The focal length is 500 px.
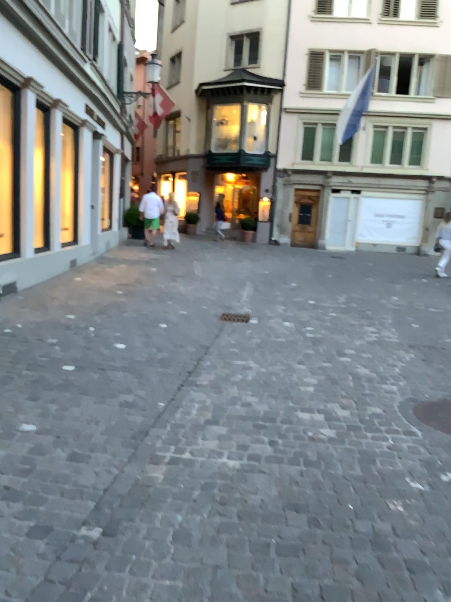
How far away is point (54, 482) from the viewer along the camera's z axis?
2320 millimetres

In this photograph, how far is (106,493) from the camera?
2266 millimetres

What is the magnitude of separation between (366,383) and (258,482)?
176 cm

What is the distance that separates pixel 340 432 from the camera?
9.87 ft

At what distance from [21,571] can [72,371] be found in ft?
7.09

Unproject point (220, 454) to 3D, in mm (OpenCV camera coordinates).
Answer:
(-20, 849, 2691)

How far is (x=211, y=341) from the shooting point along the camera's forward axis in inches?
191

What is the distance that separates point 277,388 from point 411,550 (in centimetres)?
181

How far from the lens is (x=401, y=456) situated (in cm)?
275

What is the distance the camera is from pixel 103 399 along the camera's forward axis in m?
3.33

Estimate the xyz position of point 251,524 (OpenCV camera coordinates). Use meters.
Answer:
(0.11, 0.94, 2.07)

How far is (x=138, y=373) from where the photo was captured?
154 inches

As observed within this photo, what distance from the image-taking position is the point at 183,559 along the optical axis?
1854mm

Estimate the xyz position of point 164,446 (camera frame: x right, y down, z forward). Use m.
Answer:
(-0.33, 0.83, 2.75)

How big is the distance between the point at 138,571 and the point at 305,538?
2.17ft

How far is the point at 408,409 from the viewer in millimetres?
3422

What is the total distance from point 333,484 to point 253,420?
79cm
